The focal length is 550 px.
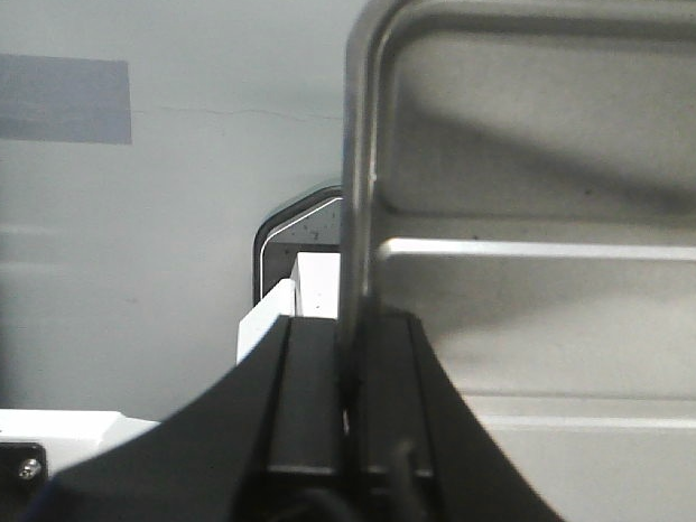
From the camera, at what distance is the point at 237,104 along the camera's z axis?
907 millimetres

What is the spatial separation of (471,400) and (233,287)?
42.45 inches

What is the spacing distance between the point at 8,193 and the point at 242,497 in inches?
47.82

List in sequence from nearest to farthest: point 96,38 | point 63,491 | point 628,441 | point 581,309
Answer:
point 63,491 < point 581,309 < point 628,441 < point 96,38

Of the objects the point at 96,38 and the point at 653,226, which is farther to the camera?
the point at 96,38

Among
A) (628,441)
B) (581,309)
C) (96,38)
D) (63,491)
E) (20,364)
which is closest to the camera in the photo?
(63,491)

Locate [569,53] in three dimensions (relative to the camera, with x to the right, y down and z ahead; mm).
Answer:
(51, -48, 127)

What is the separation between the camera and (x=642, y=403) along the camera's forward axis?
151mm

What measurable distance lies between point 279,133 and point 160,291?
350 mm

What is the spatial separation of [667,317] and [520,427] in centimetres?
5.1

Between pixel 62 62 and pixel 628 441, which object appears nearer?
pixel 628 441

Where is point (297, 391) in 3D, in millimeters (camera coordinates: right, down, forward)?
(-9, 23, 99)

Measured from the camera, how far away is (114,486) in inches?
2.57

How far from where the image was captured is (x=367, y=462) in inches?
3.22

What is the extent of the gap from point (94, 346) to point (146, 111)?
447mm

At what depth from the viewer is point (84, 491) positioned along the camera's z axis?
64 mm

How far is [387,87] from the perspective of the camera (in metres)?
0.127

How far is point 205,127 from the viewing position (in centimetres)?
91.1

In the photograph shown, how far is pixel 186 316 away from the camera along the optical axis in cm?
103.1

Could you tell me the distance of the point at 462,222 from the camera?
0.432ft

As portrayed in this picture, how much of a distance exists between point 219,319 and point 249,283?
0.328 ft

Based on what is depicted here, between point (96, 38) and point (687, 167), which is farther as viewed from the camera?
point (96, 38)

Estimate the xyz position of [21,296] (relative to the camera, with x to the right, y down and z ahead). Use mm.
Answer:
(-621, 67, 1051)
